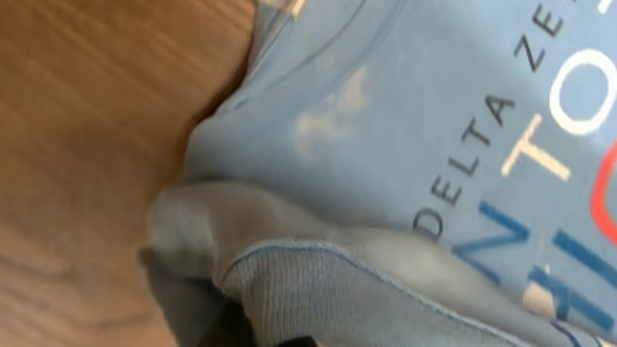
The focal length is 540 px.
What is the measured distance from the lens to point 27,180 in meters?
0.220

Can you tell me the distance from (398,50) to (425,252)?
0.094 meters

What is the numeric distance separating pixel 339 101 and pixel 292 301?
0.158 m

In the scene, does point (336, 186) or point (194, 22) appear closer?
point (194, 22)

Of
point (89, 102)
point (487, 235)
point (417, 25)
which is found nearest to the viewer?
point (89, 102)

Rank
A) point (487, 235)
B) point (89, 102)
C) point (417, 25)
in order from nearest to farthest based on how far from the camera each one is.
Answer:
1. point (89, 102)
2. point (417, 25)
3. point (487, 235)

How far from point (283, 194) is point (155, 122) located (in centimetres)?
6.5

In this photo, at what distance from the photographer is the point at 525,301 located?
0.913 ft

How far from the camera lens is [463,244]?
266mm

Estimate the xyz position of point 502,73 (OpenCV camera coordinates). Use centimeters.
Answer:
(9.0, -4.7, 25.4)

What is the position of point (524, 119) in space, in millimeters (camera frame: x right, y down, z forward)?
(101, -26, 260)

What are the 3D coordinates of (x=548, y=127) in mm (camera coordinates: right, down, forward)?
(114, -22, 264)

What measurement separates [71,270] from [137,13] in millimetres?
116

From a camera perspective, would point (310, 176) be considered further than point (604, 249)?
No

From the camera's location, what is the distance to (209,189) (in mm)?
233

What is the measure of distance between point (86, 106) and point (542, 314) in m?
0.240

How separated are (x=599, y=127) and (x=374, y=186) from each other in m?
0.115

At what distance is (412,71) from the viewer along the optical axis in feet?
0.803

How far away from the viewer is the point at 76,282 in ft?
0.762

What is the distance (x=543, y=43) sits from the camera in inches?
10.04

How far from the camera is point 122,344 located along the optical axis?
24.2cm

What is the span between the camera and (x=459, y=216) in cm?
26.3
